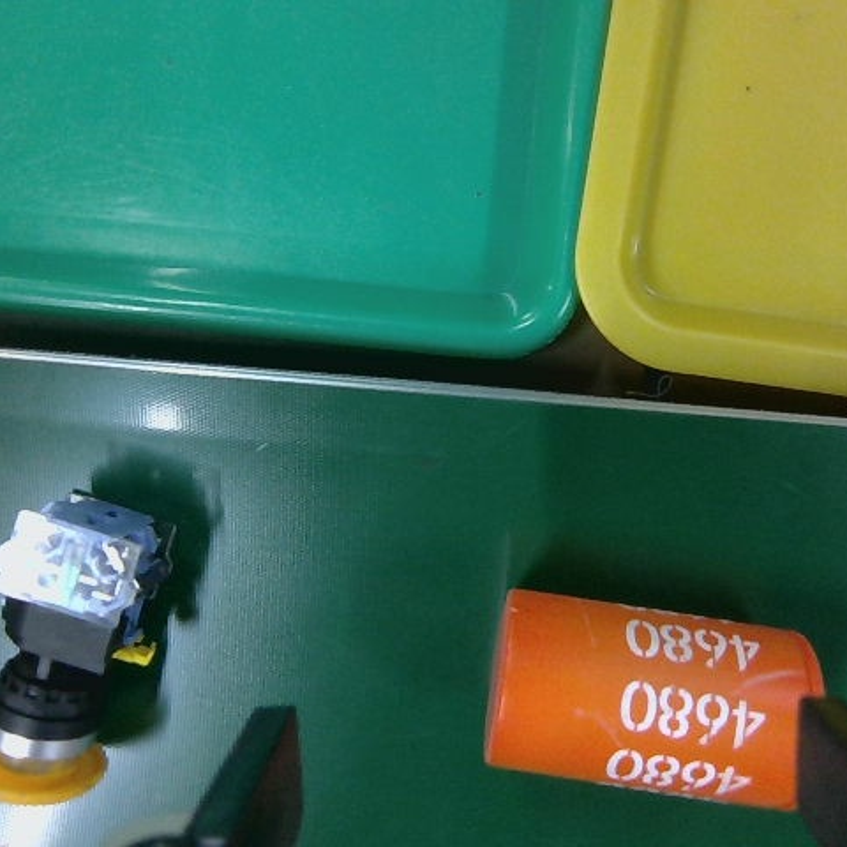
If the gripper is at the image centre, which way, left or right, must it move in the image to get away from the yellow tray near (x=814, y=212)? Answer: left
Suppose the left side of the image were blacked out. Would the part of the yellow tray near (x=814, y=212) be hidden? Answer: no
